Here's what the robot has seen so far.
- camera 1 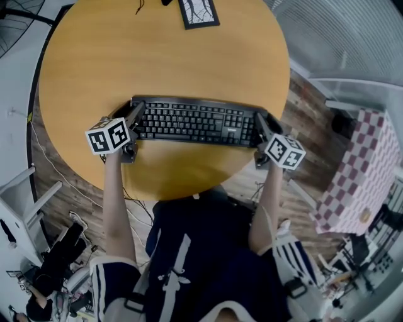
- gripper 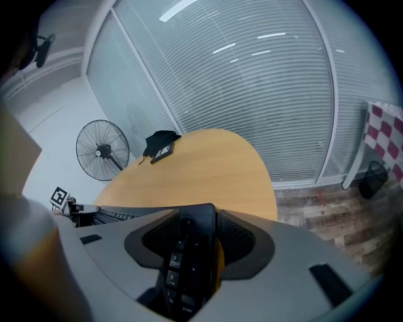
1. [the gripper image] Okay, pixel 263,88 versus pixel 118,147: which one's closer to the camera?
Pixel 263,88.
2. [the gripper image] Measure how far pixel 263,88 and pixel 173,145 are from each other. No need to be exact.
22 in.
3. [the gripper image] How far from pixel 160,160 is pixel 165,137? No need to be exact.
9 in.
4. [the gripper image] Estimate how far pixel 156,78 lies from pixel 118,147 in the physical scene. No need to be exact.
37 in.
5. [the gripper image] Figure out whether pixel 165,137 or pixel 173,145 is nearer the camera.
Pixel 173,145.
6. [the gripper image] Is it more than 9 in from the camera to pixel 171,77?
Yes.
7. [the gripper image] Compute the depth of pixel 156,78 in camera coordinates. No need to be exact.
20 in.
